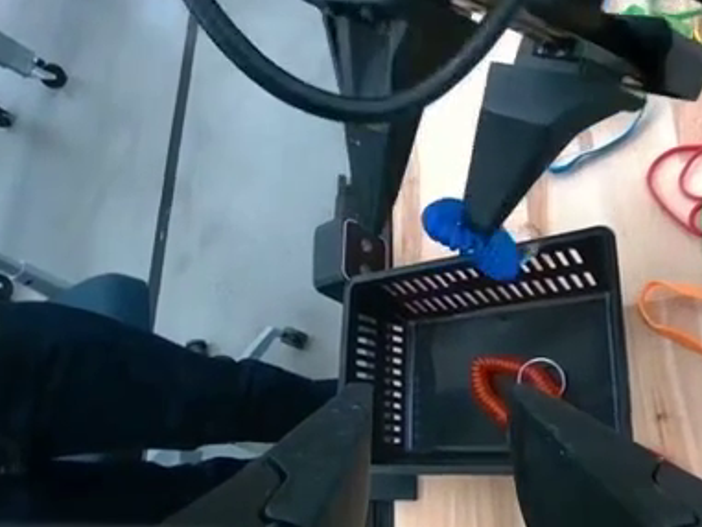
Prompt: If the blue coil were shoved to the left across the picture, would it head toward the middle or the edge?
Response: the middle

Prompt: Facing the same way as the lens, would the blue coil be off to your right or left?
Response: right

